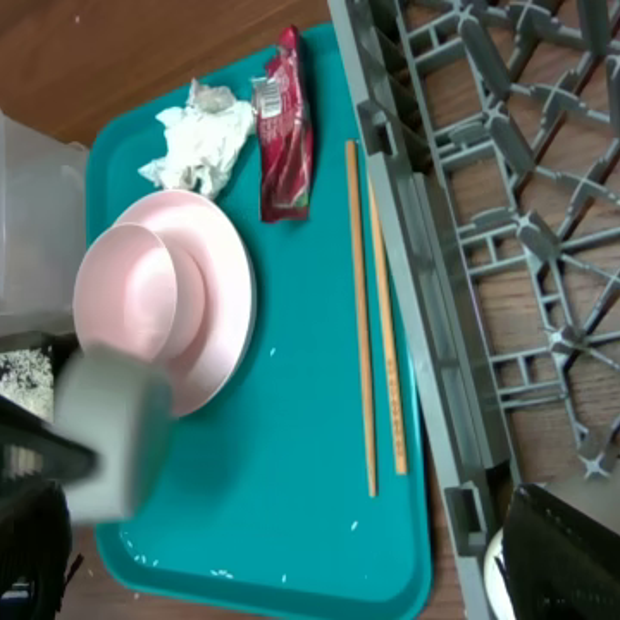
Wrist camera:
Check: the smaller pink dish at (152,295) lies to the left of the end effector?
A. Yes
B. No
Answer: A. Yes
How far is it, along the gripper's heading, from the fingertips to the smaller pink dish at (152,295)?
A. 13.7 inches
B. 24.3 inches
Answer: A. 13.7 inches
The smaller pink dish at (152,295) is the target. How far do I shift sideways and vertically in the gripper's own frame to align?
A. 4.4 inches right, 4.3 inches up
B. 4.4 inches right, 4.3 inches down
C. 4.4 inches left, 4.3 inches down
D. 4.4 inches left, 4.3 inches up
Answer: C. 4.4 inches left, 4.3 inches down
